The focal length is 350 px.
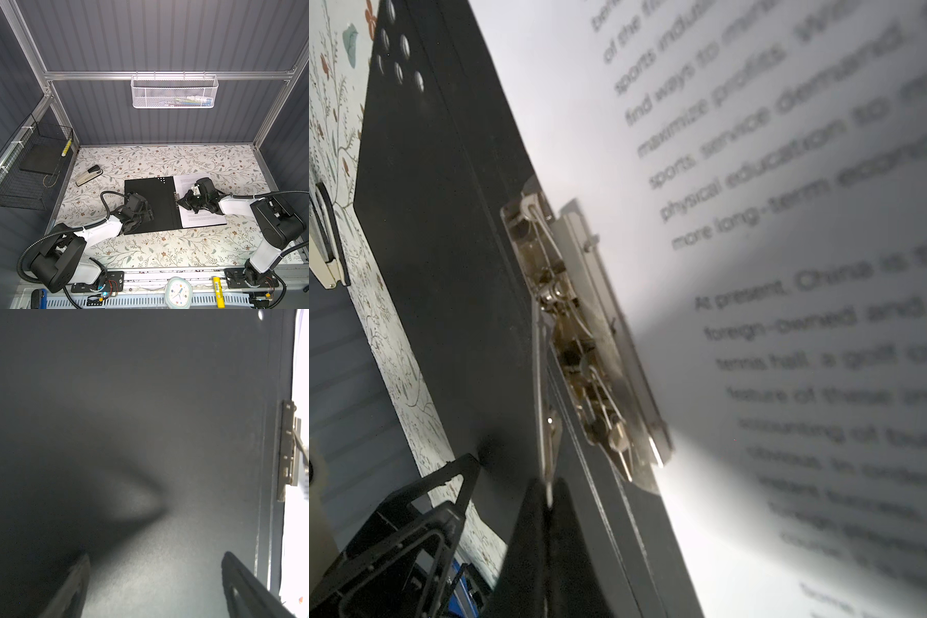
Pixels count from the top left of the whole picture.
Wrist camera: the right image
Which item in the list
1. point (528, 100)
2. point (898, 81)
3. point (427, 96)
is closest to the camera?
point (898, 81)

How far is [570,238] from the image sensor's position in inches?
3.73

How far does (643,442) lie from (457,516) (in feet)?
0.491

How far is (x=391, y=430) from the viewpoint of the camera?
586mm

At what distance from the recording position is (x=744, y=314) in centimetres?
7.8

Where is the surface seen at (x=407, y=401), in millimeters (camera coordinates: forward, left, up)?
(424, 284, -117)

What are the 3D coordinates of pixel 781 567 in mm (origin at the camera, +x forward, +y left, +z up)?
(95, -38, -59)

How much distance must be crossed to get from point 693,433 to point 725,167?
6.3cm

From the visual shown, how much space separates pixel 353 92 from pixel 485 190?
16.2 centimetres

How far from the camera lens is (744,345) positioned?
0.265 ft

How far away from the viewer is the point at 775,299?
0.240ft

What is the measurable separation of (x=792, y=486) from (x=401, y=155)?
0.686ft

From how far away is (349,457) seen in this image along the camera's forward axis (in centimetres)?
53.6

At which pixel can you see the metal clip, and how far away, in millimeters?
(581,331), 104 millimeters

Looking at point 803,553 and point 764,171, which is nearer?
point 764,171

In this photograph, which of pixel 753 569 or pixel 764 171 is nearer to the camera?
pixel 764 171

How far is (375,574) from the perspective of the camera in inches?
6.47

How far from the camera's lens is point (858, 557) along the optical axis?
0.081 m
